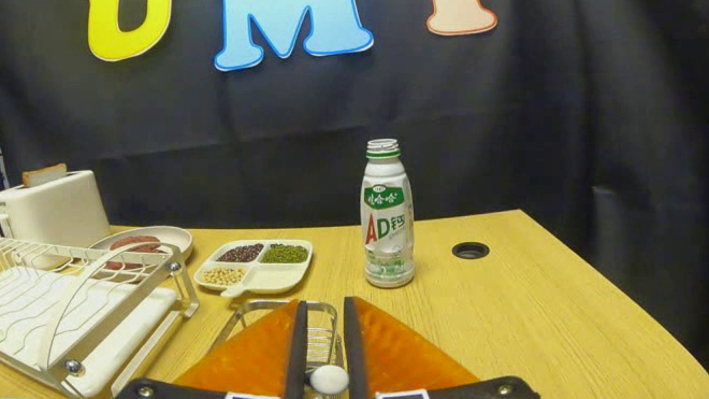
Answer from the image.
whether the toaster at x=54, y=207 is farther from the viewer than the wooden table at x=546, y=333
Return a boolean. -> true
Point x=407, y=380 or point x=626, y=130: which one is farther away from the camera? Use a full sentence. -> Between point x=407, y=380 and point x=626, y=130, the one lying at greater depth is point x=626, y=130.
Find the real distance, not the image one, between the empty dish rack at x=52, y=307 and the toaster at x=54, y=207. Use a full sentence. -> The actual distance between the empty dish rack at x=52, y=307 and the toaster at x=54, y=207 is close to 0.242 meters.
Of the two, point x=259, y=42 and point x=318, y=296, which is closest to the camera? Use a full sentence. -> Looking at point x=259, y=42 and point x=318, y=296, what sits nearer the lens is point x=318, y=296.
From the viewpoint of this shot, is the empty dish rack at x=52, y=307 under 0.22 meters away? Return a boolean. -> false
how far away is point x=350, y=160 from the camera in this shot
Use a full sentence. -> In this image, the depth of point x=350, y=160 is roughly 0.730 meters.
